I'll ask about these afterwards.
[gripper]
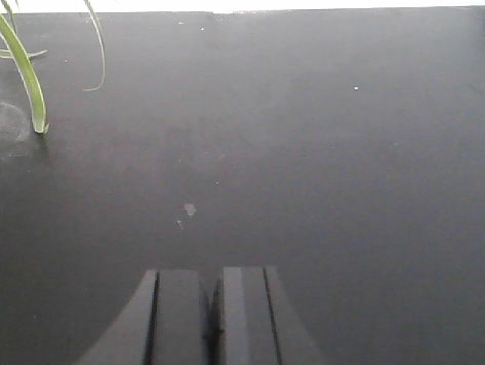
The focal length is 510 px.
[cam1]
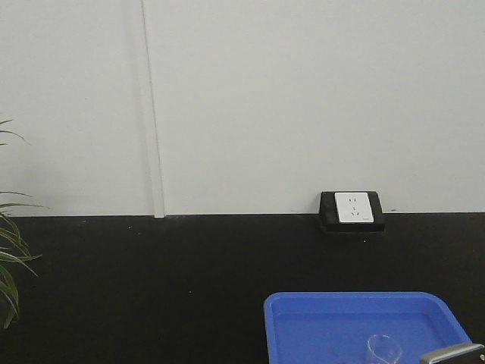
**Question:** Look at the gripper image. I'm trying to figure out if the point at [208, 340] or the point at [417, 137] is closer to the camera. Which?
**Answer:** point at [208, 340]

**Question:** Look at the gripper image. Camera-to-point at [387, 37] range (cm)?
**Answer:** 71.9

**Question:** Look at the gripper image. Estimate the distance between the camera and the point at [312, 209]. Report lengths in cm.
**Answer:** 38.7

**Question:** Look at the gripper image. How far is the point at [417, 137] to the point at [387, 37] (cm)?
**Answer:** 28.6

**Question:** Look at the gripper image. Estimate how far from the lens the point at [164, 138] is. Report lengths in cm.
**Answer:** 46.6

